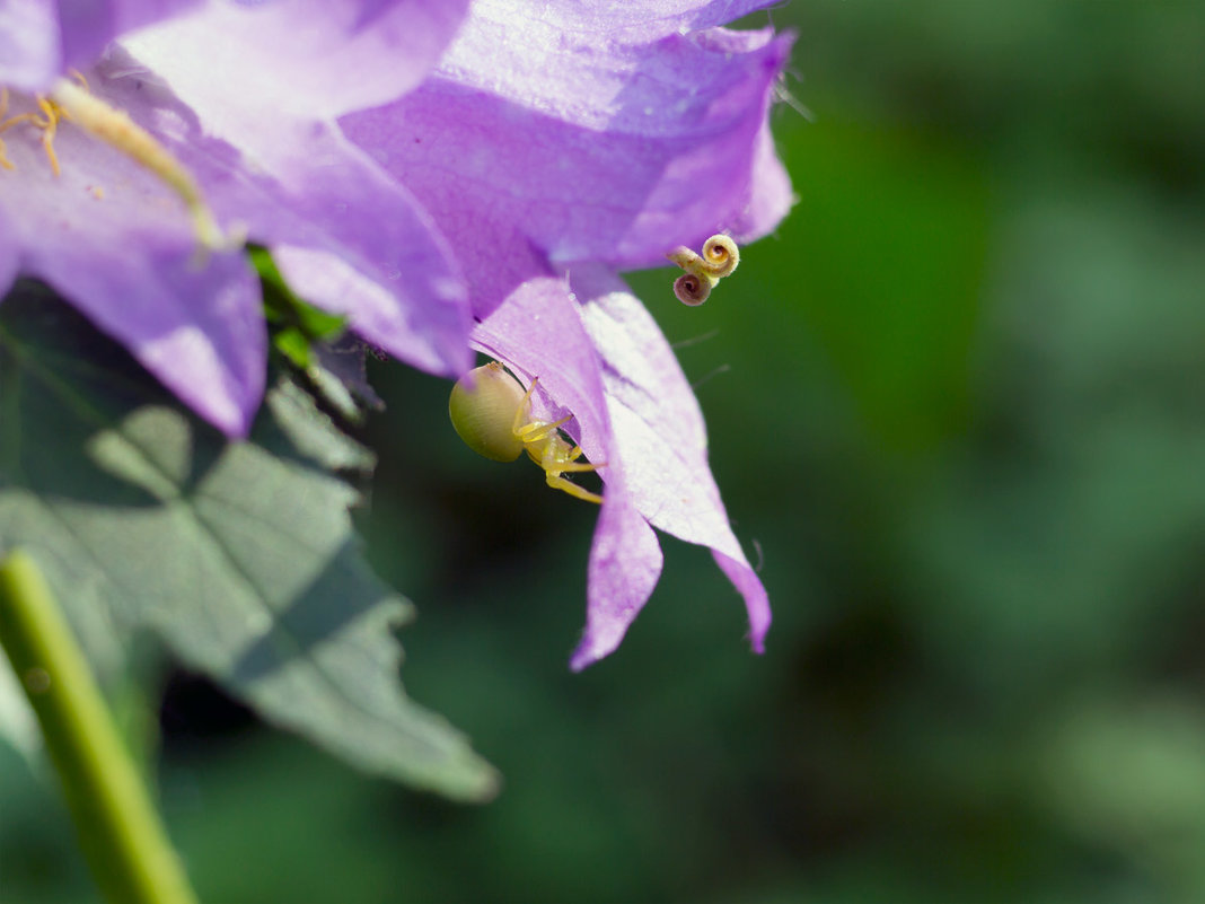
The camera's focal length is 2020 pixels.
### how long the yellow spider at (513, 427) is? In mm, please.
~10 millimeters

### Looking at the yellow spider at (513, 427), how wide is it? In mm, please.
~5 millimeters

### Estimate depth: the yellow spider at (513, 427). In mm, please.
~114 millimeters

